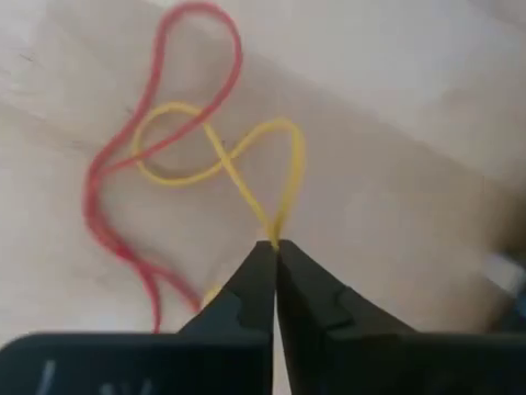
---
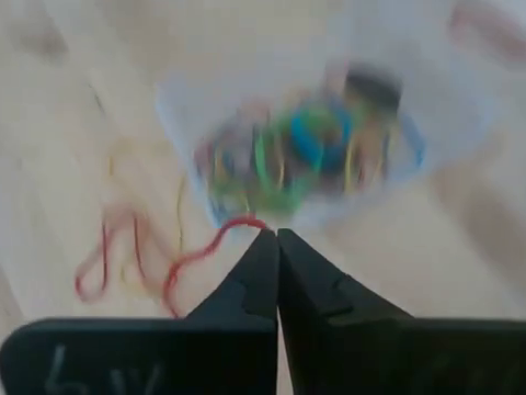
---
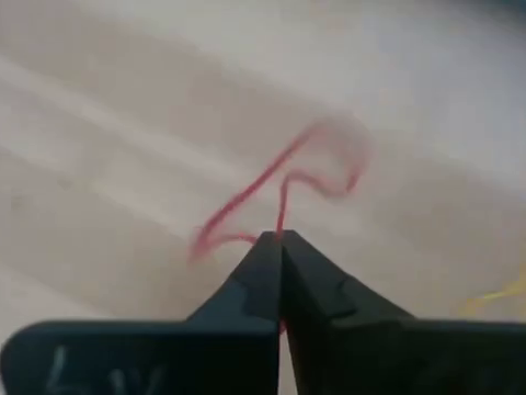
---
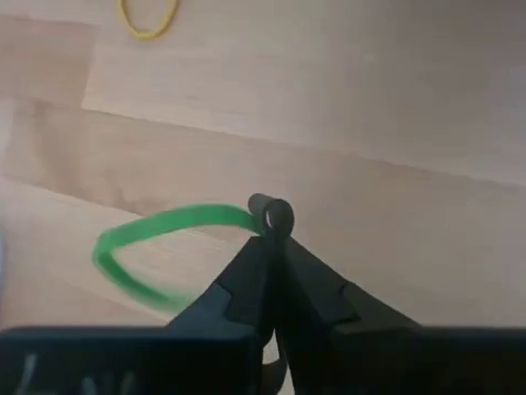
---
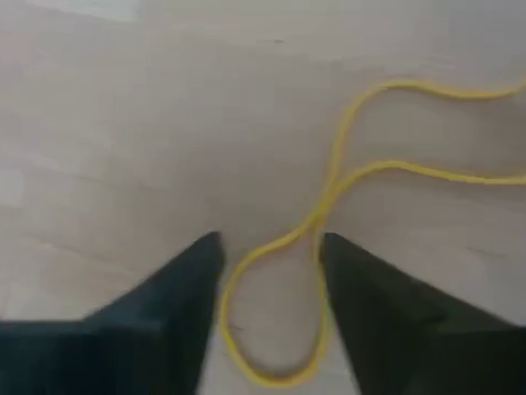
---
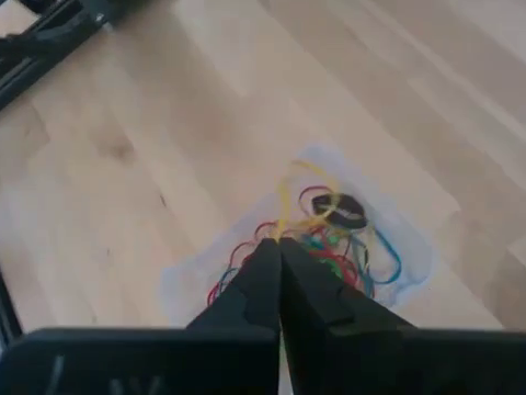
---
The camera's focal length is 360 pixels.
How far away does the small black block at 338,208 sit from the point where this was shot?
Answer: roughly 35.8 cm
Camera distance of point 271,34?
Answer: roughly 43.4 cm
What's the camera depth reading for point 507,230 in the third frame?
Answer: roughly 18.4 cm
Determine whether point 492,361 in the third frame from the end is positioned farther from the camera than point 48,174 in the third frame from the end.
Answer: no
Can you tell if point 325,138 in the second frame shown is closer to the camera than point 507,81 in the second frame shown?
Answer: yes
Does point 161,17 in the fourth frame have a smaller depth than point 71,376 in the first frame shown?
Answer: no
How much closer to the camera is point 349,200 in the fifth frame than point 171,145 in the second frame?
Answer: 21.8 cm
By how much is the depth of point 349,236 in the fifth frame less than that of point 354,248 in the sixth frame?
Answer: 24.8 cm
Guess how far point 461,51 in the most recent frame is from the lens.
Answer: roughly 38.1 cm
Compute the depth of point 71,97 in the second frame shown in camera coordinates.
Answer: roughly 32.4 cm
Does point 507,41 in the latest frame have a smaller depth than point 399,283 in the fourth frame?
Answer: no
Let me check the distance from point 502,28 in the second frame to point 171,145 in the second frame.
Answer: roughly 33.7 cm
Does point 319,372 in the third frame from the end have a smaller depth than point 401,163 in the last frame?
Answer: yes
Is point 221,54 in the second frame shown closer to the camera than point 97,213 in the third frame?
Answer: no
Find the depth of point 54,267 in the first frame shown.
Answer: roughly 12.4 cm
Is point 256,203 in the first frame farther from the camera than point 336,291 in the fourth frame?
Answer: yes
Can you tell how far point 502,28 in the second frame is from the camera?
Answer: roughly 35.9 cm
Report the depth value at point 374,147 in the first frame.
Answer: roughly 13.0 cm
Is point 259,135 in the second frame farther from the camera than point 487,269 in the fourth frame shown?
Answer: yes
